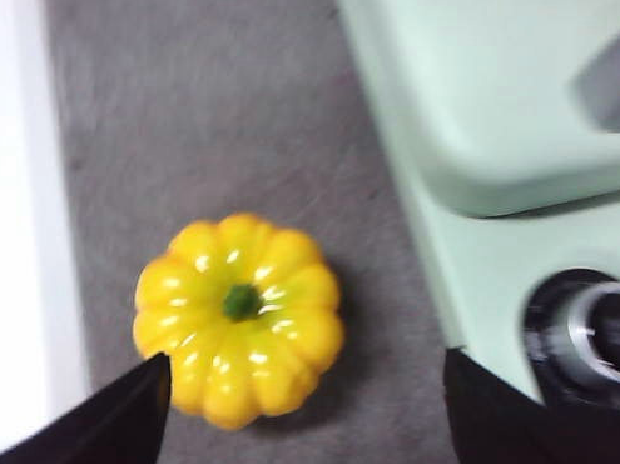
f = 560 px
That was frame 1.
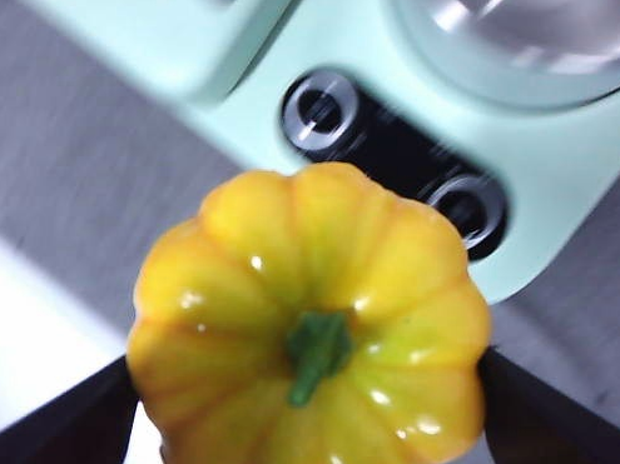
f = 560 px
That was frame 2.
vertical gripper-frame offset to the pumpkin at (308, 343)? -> Up: 1.8 centimetres.
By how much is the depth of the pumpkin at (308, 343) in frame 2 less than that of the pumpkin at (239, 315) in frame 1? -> 10.0 centimetres.
